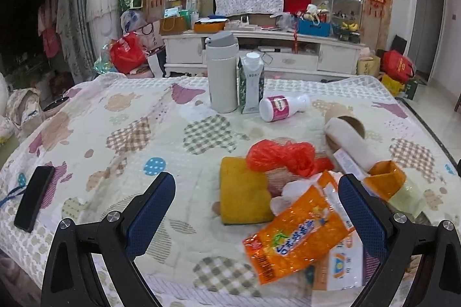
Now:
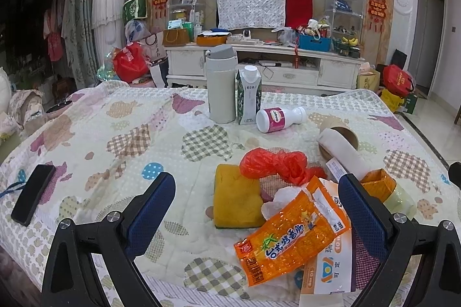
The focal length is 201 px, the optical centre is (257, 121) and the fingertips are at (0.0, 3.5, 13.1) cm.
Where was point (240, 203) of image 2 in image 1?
[248, 197]
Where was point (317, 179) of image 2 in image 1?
[327, 172]
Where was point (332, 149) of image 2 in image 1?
[340, 139]
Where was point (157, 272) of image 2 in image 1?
[165, 274]
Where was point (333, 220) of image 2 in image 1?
[345, 216]
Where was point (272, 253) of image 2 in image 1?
[283, 250]
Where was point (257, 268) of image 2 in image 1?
[268, 265]
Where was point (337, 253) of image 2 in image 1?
[348, 248]
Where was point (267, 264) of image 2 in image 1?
[277, 261]
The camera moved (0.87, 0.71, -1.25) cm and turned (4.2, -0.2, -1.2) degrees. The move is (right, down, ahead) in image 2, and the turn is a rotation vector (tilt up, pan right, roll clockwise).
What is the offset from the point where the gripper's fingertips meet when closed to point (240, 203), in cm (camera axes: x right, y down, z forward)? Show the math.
In image 1: (248, 197)
Lens distortion: small
Without the rotation = (248, 197) rotated by (-4.2, 0.2, 1.2) degrees = (247, 214)
Parallax in y = 214 - 203 = 11 px
Pixels from centre = 214 - 121 = 93 px
Depth = (focal length × move down - pixels from centre × move ahead) / parallax = (201 × 0.71 - 93 × (-1.25)) / 11 = (142.71 - (-116.25)) / 11 = 258.96 / 11 = 23.5 cm
Right of the camera ≈ -2.0 cm
Down from the camera ≈ 10.2 cm
Offset = (right, down, depth) - fingertips = (-2.0, 10.2, 23.5) - (0.0, 3.5, 13.1) = (-2.0, 6.7, 10.4) cm
Between the fingers? no
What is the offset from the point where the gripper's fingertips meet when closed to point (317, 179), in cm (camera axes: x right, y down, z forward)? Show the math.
In image 1: (327, 172)
Lens distortion: too large to triangulate
Depth ≈ 19.5 cm
Right of the camera ≈ 6.3 cm
Down from the camera ≈ 5.9 cm
Offset = (right, down, depth) - fingertips = (6.3, 5.9, 19.5) - (0.0, 3.5, 13.1) = (6.3, 2.4, 6.4) cm
Between the fingers? no
